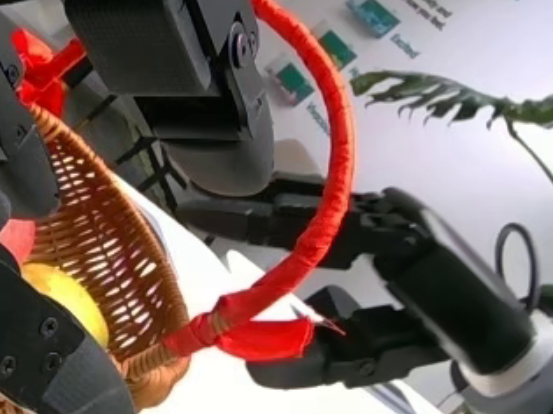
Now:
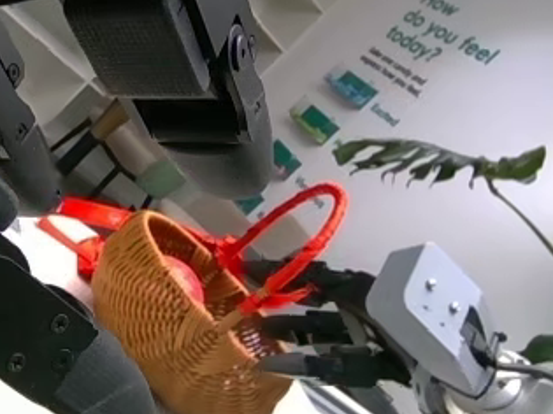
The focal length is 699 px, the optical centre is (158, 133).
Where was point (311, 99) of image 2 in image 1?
[330, 24]
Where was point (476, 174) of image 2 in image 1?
[496, 115]
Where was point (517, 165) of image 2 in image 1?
[541, 109]
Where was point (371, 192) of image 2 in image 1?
[386, 125]
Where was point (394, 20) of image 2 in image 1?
out of view
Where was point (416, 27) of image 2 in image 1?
out of view
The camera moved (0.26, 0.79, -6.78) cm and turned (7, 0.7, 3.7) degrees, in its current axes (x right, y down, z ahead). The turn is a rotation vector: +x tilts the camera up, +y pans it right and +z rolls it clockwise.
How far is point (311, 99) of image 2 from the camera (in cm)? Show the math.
Same point in image 1: (330, 24)
Lens distortion: small
Corrected for the turn = (330, 24) rotated by (-7, -0.7, -3.7) degrees = (314, 100)
Disparity in x = 314 - 311 = 3 px, too small to triangulate
Estimated depth ≈ 388.7 cm
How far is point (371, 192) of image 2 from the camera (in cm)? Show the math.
Same point in image 1: (386, 125)
Lens distortion: small
Corrected for the turn = (386, 125) rotated by (-7, -0.7, -3.7) degrees = (379, 196)
Disparity in x = 379 - 371 = 8 px, too small to triangulate
Estimated depth ≈ 324.4 cm
